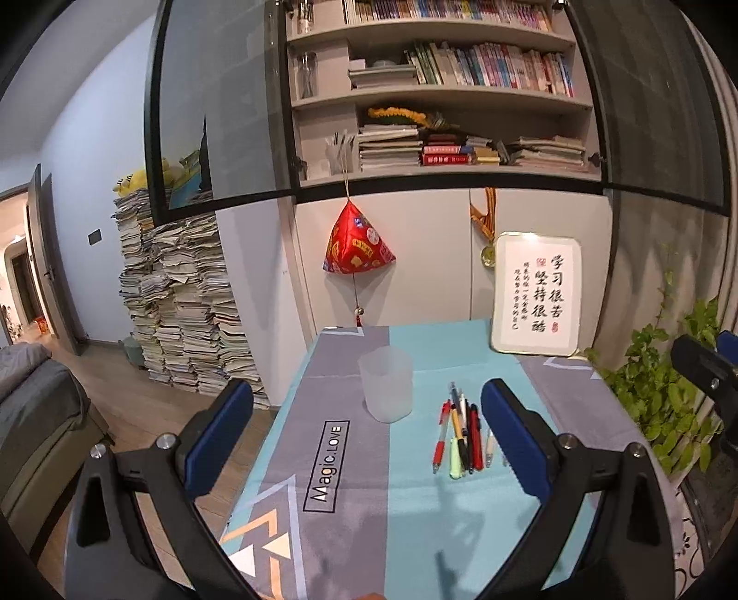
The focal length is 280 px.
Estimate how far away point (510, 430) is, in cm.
8.2
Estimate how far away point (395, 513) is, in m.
0.258
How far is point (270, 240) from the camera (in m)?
0.793
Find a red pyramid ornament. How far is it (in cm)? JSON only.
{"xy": [358, 245], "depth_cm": 70.2}
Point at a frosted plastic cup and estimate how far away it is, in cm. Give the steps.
Location: (386, 384)
Edges: (362, 388), (413, 381)
Size in the image = √((413 - 362)² + (388 - 381)²) = 51 px
Physical size ≈ 7.4 cm
Distance = focal length × physical size / size in the image = 280 × 7.4 / 51 = 40.6 cm
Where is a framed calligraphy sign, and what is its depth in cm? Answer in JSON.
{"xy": [535, 293], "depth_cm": 50.0}
